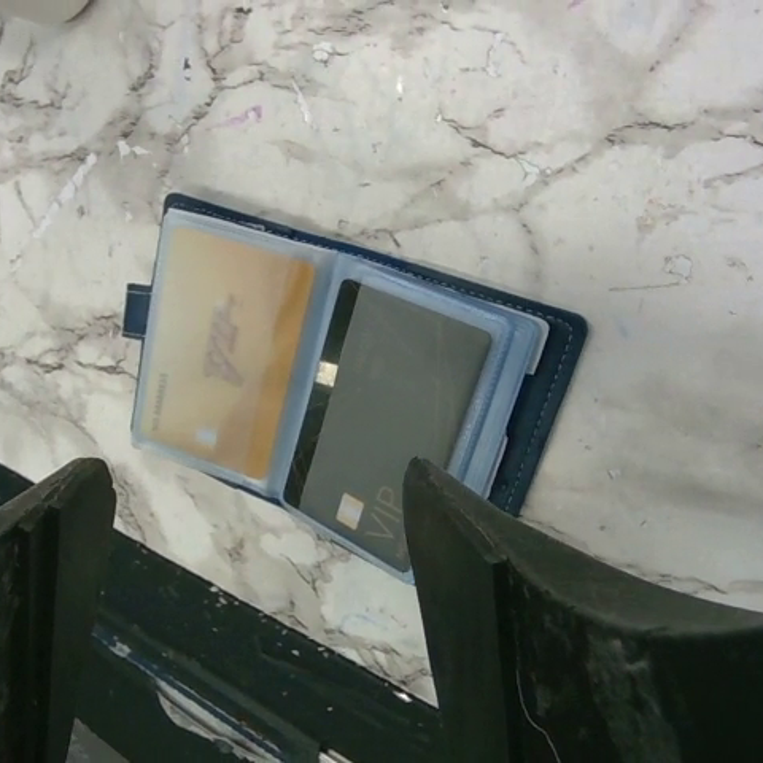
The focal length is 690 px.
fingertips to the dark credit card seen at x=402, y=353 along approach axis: 65 mm
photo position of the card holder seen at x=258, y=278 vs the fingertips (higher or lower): higher
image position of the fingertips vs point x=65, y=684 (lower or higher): higher
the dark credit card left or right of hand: right
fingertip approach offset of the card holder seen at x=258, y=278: 100 mm
